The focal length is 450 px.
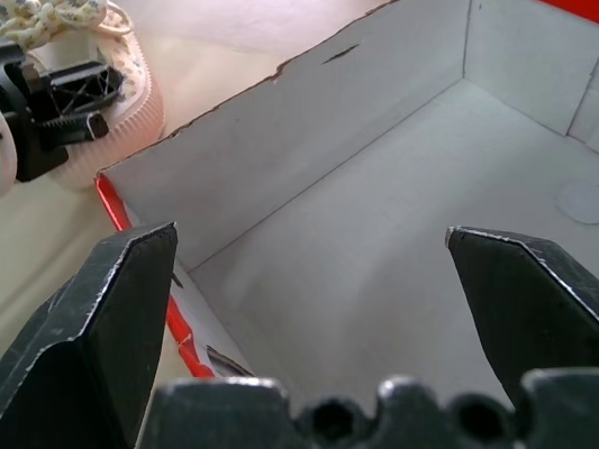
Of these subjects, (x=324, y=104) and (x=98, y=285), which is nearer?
(x=98, y=285)

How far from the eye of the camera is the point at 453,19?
216 millimetres

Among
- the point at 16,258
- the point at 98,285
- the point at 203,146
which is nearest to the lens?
the point at 98,285

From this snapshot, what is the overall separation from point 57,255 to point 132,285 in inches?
7.62

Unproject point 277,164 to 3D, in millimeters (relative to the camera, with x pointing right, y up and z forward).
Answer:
(-11, 29, 210)

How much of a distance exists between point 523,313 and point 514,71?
0.184 meters

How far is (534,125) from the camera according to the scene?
23.0cm

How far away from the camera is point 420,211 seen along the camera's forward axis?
0.709 feet

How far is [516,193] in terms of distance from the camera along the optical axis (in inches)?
8.34

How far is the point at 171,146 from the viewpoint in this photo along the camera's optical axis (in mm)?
168

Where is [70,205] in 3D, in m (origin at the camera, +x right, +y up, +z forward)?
(-0.134, 0.011, 0.253)

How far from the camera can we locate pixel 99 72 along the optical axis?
234 mm

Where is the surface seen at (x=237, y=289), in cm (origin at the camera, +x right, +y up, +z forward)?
(-2.9, -3.0, 20.9)

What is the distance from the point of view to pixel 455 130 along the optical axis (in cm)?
23.8

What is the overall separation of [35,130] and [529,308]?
21.3 cm

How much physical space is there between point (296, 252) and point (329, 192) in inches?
1.48

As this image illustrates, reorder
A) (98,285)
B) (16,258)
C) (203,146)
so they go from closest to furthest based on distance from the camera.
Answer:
(98,285), (203,146), (16,258)

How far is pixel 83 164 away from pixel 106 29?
8.7 centimetres

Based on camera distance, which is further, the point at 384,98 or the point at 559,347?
the point at 384,98

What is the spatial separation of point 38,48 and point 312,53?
0.183 metres

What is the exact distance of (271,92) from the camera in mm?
182

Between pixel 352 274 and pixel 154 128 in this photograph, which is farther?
pixel 154 128

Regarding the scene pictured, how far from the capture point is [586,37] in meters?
0.181
